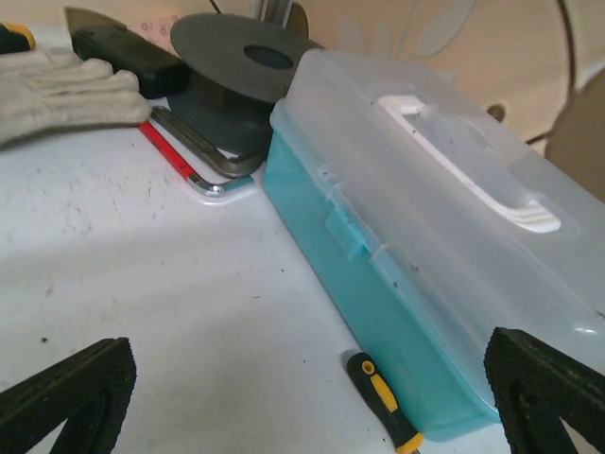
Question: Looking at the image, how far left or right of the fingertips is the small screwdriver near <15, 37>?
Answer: 10.4 inches to the left.

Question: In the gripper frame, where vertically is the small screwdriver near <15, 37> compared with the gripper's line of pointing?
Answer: 3.0 inches up.

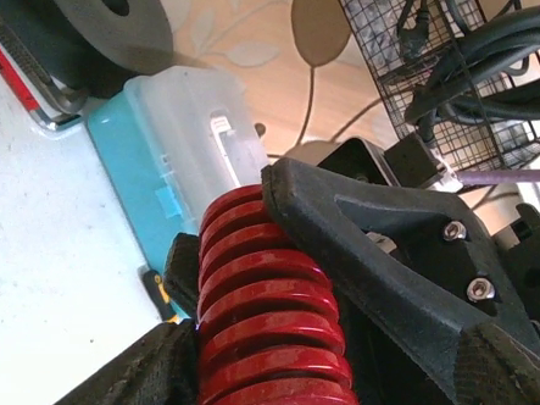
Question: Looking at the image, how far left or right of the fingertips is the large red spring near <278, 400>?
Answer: 0.3 inches to the left.

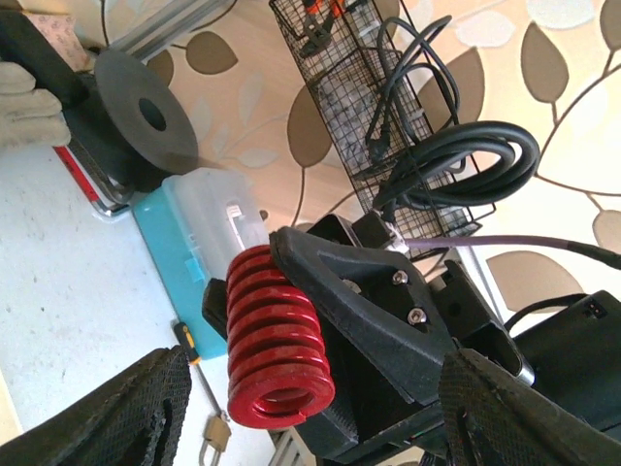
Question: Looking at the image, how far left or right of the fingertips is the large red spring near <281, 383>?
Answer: 0.4 inches to the left.

